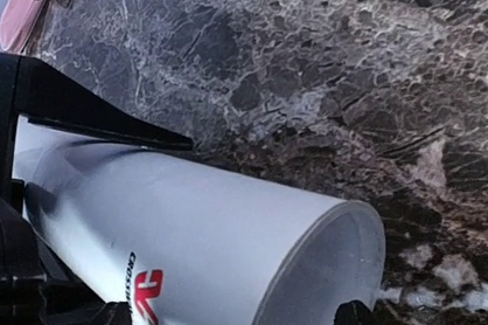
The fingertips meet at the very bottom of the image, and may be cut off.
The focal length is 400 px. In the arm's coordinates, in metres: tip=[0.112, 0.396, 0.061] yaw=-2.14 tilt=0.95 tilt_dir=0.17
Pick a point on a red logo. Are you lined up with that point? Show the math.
Red logo: pixel (147, 290)
Spot straight below the gripper: (233, 322)
Error right in the image ≈ -0.021 m
Error up in the image ≈ 0.007 m
Image right, in the arm's axes = (cos(yaw), sin(yaw)) = (cos(-2.14), sin(-2.14)) = (-0.539, -0.842)
Image up, in the arm's axes = (-sin(yaw), cos(yaw)) = (0.842, -0.539)
Move = error right * image right + error up * image up = -0.021 * (-0.539, -0.842) + 0.007 * (0.842, -0.539) = (0.017, 0.014) m
New position = tip + move = (0.112, 0.396) + (0.017, 0.014) = (0.129, 0.410) m
Distance to move = sqrt(0.017^2 + 0.014^2) = 0.022 m
Lined up (within 0.02 m)? 0.022 >= 0.02, so no
